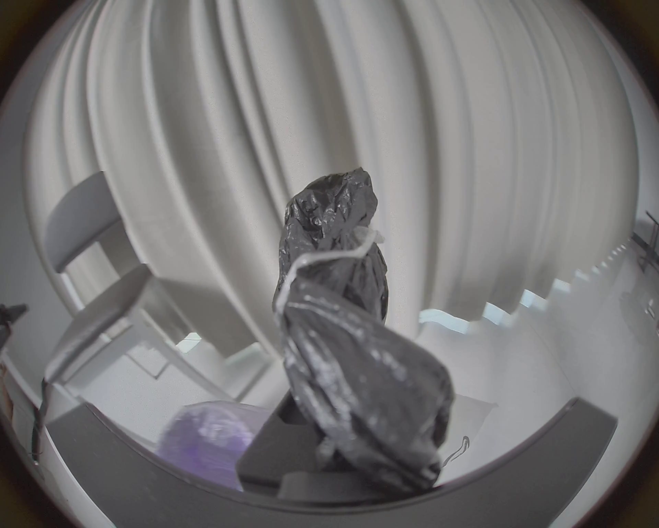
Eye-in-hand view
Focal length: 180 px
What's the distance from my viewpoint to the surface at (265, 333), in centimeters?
Estimated at 45.8 cm.

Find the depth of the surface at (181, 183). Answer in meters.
0.248 m or so.

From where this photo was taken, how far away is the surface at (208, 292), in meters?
About 0.462 m.

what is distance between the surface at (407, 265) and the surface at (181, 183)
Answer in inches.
I'd say 17.8 in.

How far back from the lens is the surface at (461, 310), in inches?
I'd say 17.4 in.

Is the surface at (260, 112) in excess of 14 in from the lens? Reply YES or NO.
NO.

